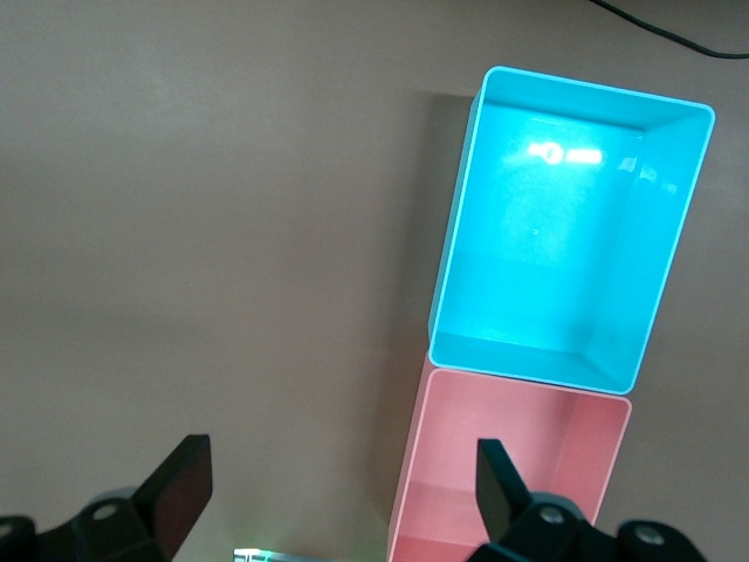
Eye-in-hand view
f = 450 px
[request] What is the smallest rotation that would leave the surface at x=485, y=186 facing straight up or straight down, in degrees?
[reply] 1 degree
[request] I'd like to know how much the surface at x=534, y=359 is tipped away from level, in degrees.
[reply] 86 degrees
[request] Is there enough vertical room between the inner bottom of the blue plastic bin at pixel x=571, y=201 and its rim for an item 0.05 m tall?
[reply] yep
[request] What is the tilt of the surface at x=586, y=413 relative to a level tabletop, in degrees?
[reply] 85 degrees
